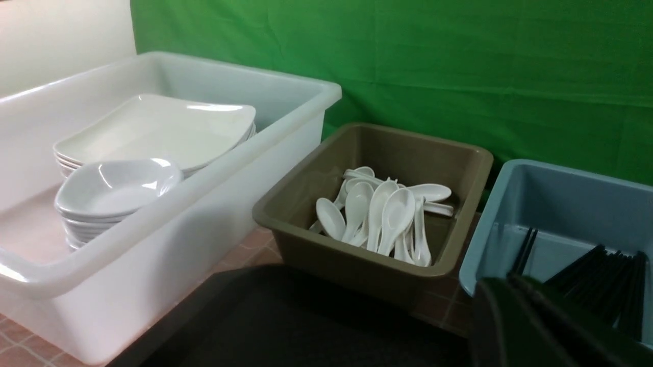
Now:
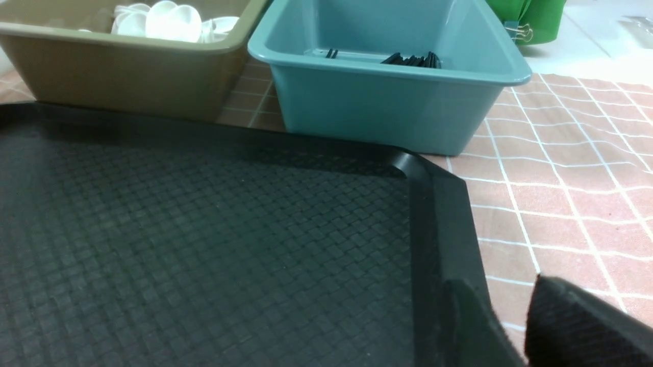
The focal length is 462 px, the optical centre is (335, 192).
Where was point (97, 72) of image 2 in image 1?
[335, 264]
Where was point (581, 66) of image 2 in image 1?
out of view
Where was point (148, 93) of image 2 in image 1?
[368, 284]
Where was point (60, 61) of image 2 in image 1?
[311, 253]
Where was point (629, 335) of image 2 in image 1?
on the gripper
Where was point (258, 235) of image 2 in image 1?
out of view
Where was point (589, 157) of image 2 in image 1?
out of view
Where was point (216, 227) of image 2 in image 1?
out of view
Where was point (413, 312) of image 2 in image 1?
out of view
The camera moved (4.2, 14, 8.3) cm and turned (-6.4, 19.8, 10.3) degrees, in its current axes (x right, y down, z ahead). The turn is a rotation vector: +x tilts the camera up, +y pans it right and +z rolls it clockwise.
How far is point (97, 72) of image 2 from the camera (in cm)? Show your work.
Same point in image 1: (335, 264)
Lens distortion: small
Corrected for the turn = (335, 264) rotated by (6.4, -19.8, -10.3) degrees = (180, 228)
Parallax in y = 228 − 72 = 156 px
Pixels from centre = 228 − 192 = 36 px
Depth = (focal length × move down − pixels from centre × move ahead) / parallax = (462 × 14 − 36 × 8.3) / 156 = (6468 − 298.8) / 156 = 6169.2 / 156 = 39.5 cm
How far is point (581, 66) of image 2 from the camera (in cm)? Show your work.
Same point in image 1: out of view, so can't triangulate
Estimated depth ≈ 69.6 cm
